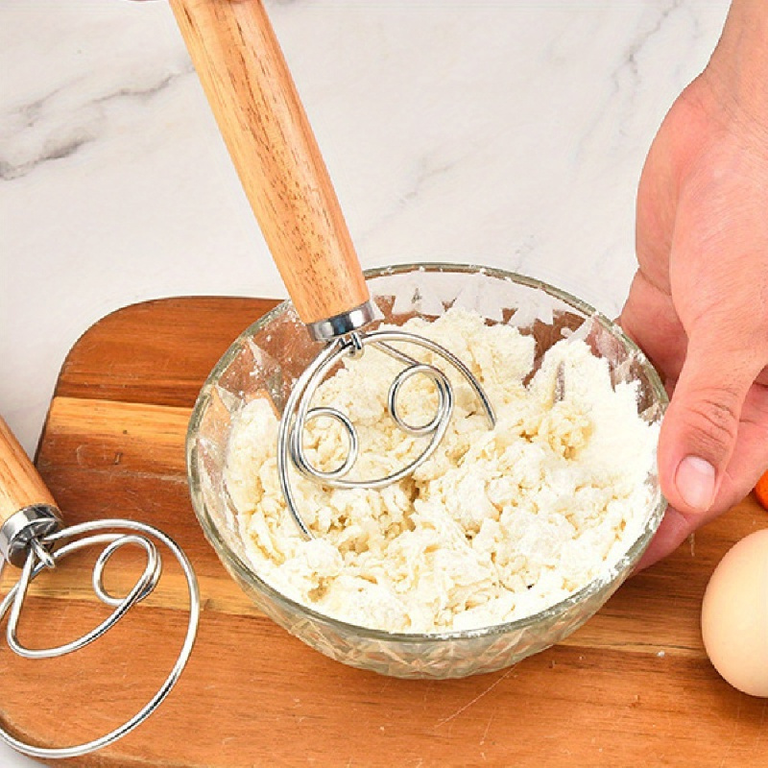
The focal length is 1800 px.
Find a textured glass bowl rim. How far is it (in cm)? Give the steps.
Pixel: (455, 635)
Edges: (190, 492), (666, 404)
Span in the image = √((666 − 190)² + (492 − 404)²) = 484 px
Actual span ≈ 15.3 cm
Depth = focal length × actual span ÷ span in the image = 1800 × 15.3 ÷ 484 = 56.9 cm
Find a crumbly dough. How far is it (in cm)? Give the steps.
Pixel: (460, 497)
Edges: (241, 532), (656, 440)
Span in the image = √((656 − 241)² + (532 − 440)²) = 425 px
Actual span ≈ 14.1 cm
Depth = focal length × actual span ÷ span in the image = 1800 × 14.1 ÷ 425 = 59.7 cm
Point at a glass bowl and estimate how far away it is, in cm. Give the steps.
Pixel: (275, 379)
Edges: (221, 560), (628, 341)
Span in the image = √((628 − 221)² + (560 − 341)²) = 462 px
Actual span ≈ 15.8 cm
Depth = focal length × actual span ÷ span in the image = 1800 × 15.8 ÷ 462 = 61.6 cm
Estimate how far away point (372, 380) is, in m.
0.638
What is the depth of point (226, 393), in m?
0.625
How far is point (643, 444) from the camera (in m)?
0.605
